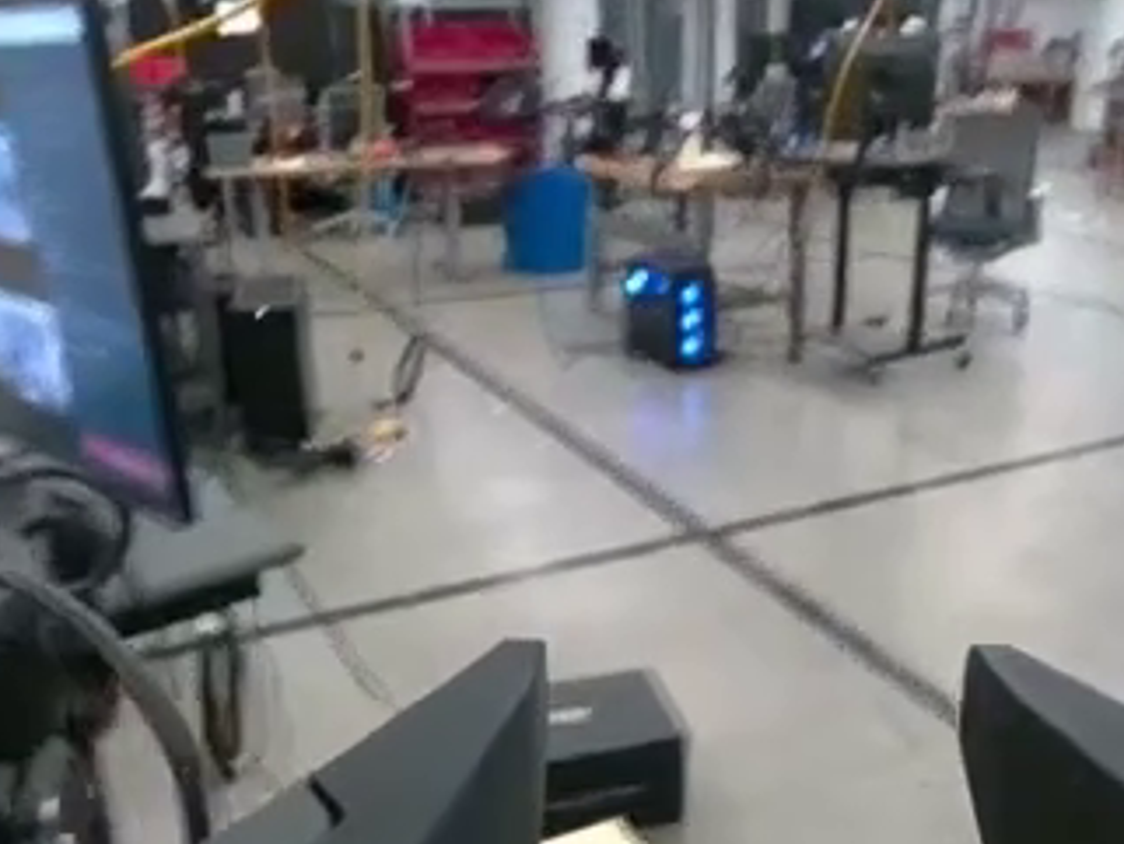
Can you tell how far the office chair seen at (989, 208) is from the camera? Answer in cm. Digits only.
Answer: 577
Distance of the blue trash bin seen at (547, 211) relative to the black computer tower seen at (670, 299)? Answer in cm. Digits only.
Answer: 149
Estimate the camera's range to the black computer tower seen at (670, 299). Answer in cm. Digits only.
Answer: 541
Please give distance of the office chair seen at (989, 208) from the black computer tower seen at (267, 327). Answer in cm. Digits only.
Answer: 361
